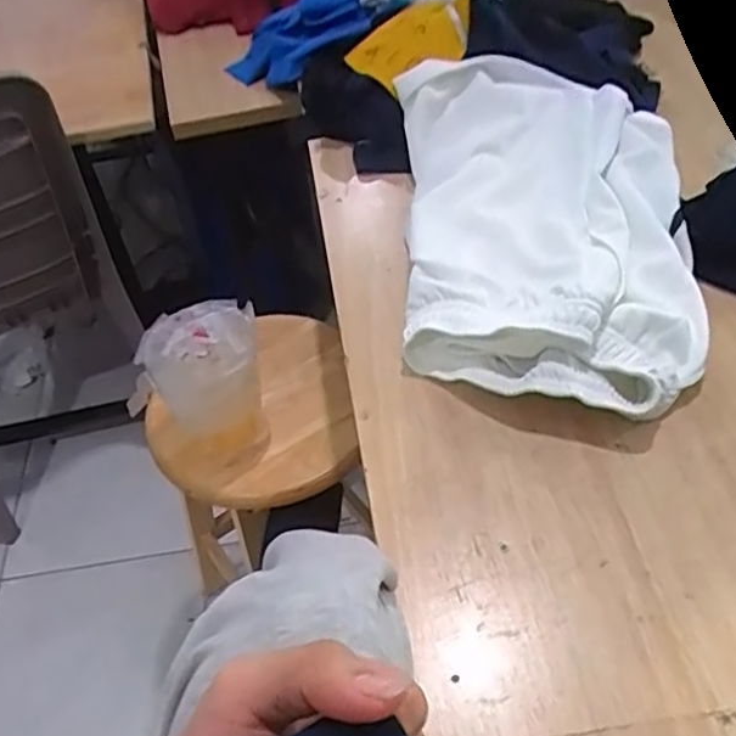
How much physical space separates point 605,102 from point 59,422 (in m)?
1.414

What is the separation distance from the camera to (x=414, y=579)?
1.682ft

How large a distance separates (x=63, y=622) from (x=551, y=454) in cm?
126.9

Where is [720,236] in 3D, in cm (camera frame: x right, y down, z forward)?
(33.4, -12.4, 68.2)

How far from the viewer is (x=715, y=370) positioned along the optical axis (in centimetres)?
63.5

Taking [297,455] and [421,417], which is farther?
[297,455]

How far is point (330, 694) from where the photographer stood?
0.231 m

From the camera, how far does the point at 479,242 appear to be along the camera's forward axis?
0.704 m

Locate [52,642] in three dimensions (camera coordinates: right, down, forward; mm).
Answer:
(-643, 561, 1468)

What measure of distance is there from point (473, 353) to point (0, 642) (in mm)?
1299

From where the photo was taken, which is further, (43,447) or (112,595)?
(43,447)

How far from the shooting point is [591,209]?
716 millimetres

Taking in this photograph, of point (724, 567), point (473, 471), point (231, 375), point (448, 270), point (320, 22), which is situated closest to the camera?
point (724, 567)

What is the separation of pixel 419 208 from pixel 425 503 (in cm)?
34.4

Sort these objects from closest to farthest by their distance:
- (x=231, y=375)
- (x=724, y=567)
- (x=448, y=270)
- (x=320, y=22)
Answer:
(x=724, y=567) < (x=448, y=270) < (x=231, y=375) < (x=320, y=22)

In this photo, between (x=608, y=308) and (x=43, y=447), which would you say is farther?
(x=43, y=447)

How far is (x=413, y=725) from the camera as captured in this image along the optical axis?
0.794 ft

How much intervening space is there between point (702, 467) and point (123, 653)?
4.192 ft

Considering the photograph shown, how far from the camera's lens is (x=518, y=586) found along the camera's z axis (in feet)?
1.665

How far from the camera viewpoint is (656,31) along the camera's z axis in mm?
1080

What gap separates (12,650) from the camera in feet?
4.762

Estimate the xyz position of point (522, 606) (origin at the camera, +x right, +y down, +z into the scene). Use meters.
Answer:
(0.107, 0.165, 0.497)

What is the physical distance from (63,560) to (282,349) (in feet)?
2.935
